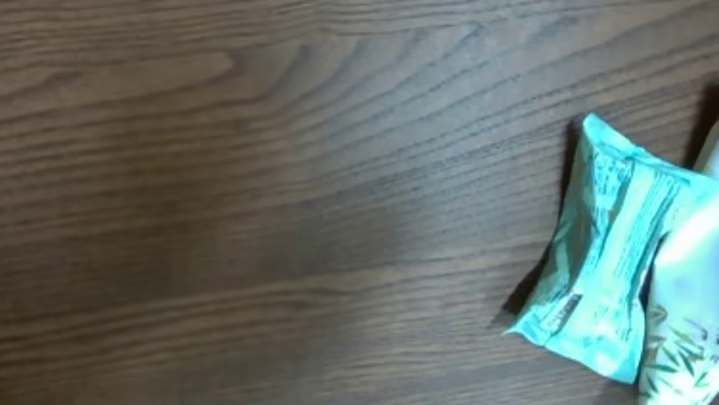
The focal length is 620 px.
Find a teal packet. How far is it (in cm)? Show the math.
Pixel: (630, 193)
Opposite edges: (564, 357), (650, 154)
Size in the image = √((650 - 564)² + (357 - 154)²) = 220 px
True size ≈ 11.9 cm
Distance = focal length · true size / size in the image = 620 · 11.9 / 220 = 33.5 cm
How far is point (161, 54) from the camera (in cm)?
31.4
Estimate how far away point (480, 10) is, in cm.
33.4
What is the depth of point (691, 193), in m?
0.331
